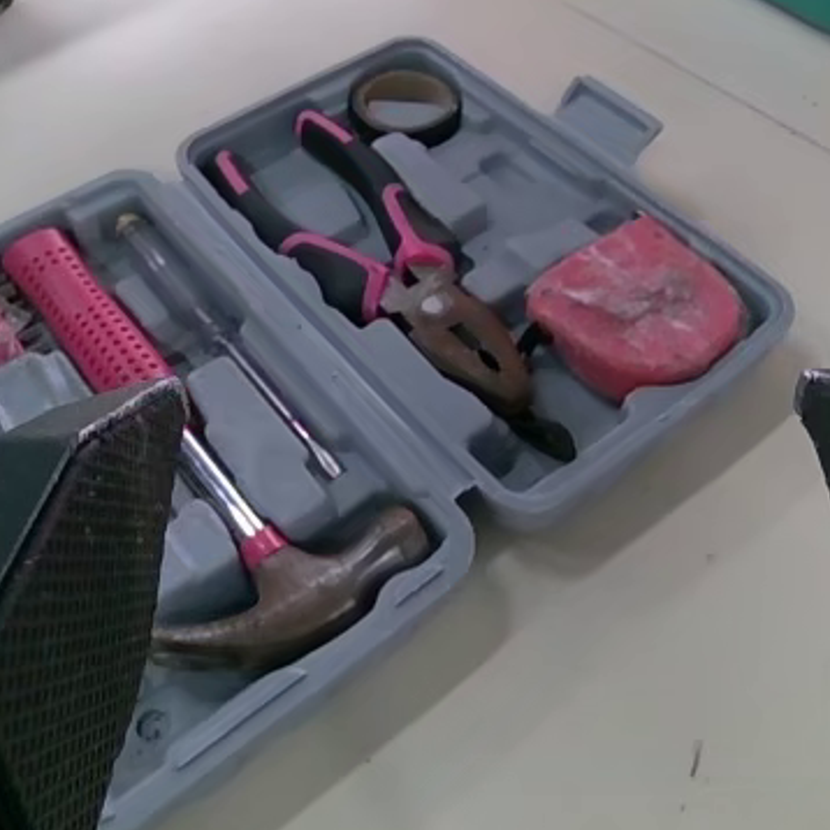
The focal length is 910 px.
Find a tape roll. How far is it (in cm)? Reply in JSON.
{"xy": [395, 100], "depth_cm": 36.6}
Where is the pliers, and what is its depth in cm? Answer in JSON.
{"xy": [455, 330], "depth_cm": 28.1}
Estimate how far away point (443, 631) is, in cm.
23.7
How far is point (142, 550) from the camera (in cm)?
8.8
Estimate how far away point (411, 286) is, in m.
0.296
